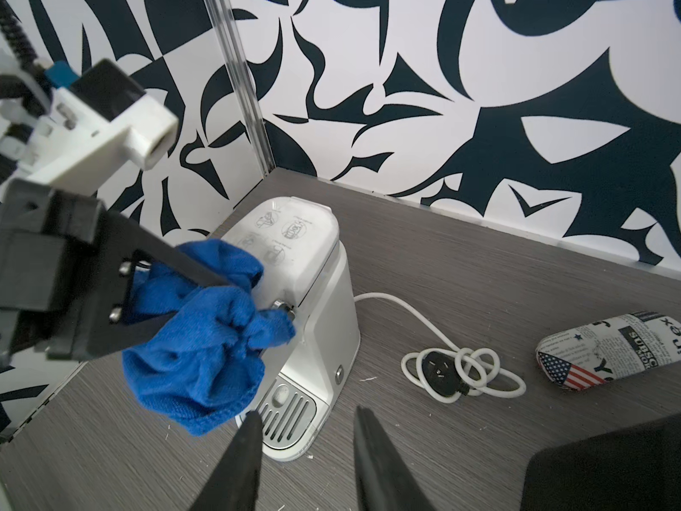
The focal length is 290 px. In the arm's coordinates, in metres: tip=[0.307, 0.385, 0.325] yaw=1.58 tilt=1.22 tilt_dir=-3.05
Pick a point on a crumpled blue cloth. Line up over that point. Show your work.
Crumpled blue cloth: at (204, 367)
Going straight down, the gripper lands at: (372, 504)
Offset right in the picture ≈ -0.069 m
Offset up in the picture ≈ 0.037 m
Picture right, in the arm's axes = (cos(yaw), sin(yaw)) = (cos(1.58), sin(1.58)) = (-0.009, 1.000)
Picture up, in the arm's axes = (-sin(yaw), cos(yaw)) = (-1.000, -0.009)
Move = offset right × picture right + offset up × picture up = -0.069 × (-0.009, 1.000) + 0.037 × (-1.000, -0.009) = (-0.036, -0.069) m
New position = tip + move = (0.307, 0.385) + (-0.036, -0.069) = (0.271, 0.316) m
Length of the move = √((-0.036)² + (-0.069)²) = 0.078 m
Lined up before moving (within 0.02 m)? 0.078 ≥ 0.02, so no
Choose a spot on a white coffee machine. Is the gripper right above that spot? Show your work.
White coffee machine: at (318, 275)
Going straight down, the gripper lands at: (372, 504)
Offset right in the picture ≈ -0.016 m
Offset up in the picture ≈ 0.128 m
Picture right, in the arm's axes = (cos(yaw), sin(yaw)) = (cos(1.58), sin(1.58)) = (-0.009, 1.000)
Picture up, in the arm's axes = (-sin(yaw), cos(yaw)) = (-1.000, -0.009)
Move = offset right × picture right + offset up × picture up = -0.016 × (-0.009, 1.000) + 0.128 × (-1.000, -0.009) = (-0.128, -0.017) m
New position = tip + move = (0.307, 0.385) + (-0.128, -0.017) = (0.179, 0.368) m
Length of the move = √((-0.128)² + (-0.017)²) = 0.129 m
Lined up (within 0.02 m)? 0.129 ≥ 0.02, so no
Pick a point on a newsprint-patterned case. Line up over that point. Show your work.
Newsprint-patterned case: at (613, 351)
Going straight down, the gripper lands at: (372, 504)
Offset right in the picture ≈ 0.294 m
Offset up in the picture ≈ 0.125 m
Picture right, in the arm's axes = (cos(yaw), sin(yaw)) = (cos(1.58), sin(1.58)) = (-0.009, 1.000)
Picture up, in the arm's axes = (-sin(yaw), cos(yaw)) = (-1.000, -0.009)
Move = offset right × picture right + offset up × picture up = 0.294 × (-0.009, 1.000) + 0.125 × (-1.000, -0.009) = (-0.128, 0.293) m
New position = tip + move = (0.307, 0.385) + (-0.128, 0.293) = (0.179, 0.678) m
Length of the move = √((-0.128)² + 0.293²) = 0.320 m
Lined up before moving (within 0.02 m)? 0.320 ≥ 0.02, so no
